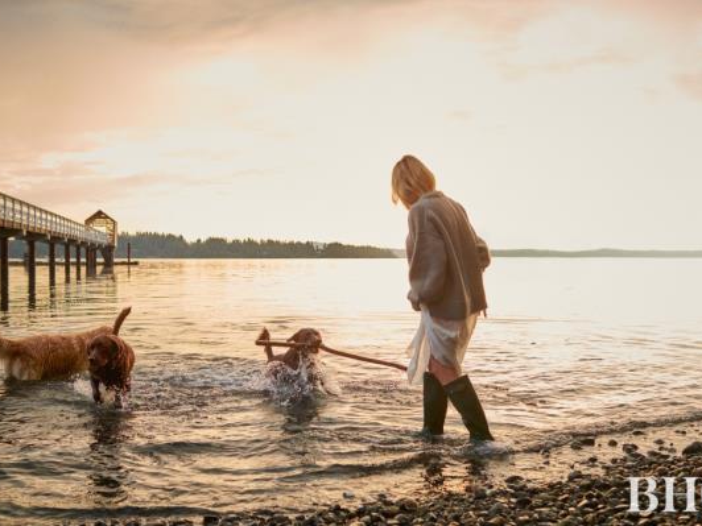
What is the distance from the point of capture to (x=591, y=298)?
34509 millimetres

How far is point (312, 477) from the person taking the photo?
214 inches

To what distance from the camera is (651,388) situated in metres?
9.41

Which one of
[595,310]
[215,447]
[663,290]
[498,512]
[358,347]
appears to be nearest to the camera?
[498,512]

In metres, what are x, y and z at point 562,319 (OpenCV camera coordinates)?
(7.29, 1.96, 21.99)

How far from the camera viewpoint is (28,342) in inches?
383

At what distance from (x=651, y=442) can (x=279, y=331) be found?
477 inches

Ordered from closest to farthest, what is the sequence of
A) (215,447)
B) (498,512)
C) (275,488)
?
(498,512) < (275,488) < (215,447)

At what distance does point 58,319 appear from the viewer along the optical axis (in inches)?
753

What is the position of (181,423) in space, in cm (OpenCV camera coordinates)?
(-190, 180, 718)

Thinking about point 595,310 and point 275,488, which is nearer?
point 275,488

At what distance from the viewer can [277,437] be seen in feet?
22.1

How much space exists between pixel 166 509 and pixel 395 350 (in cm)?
950

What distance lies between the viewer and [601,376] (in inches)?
414

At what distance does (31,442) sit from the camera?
252 inches

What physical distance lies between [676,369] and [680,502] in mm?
7629

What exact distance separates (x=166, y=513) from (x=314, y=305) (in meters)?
24.3

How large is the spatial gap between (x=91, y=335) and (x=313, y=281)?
47.2 m

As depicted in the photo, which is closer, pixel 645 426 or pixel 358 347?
pixel 645 426

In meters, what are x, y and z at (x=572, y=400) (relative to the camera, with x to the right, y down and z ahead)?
(2.96, 1.84, 8.57)

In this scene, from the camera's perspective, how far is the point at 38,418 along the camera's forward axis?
739 centimetres

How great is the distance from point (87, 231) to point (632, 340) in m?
50.7

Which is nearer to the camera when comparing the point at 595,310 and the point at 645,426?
the point at 645,426
